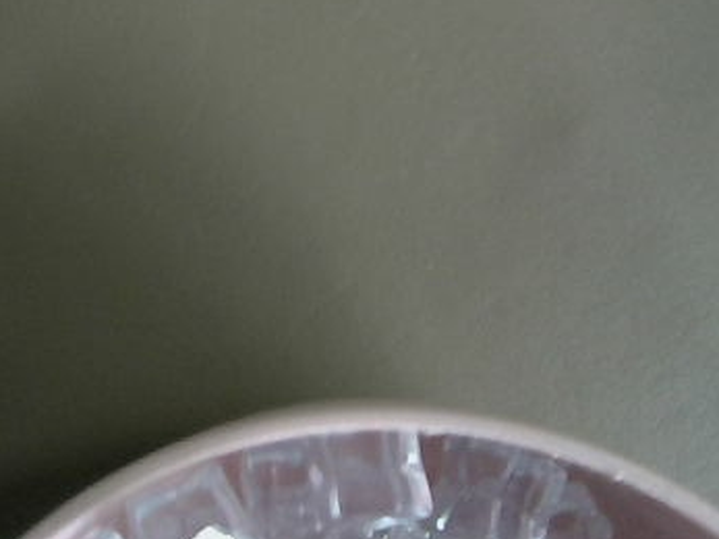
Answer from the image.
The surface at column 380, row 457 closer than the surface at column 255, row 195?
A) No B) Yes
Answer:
B)
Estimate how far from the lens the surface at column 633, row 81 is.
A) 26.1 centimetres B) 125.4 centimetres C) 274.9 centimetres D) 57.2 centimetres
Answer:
A)
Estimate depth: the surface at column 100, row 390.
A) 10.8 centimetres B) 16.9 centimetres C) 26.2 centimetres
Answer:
C)
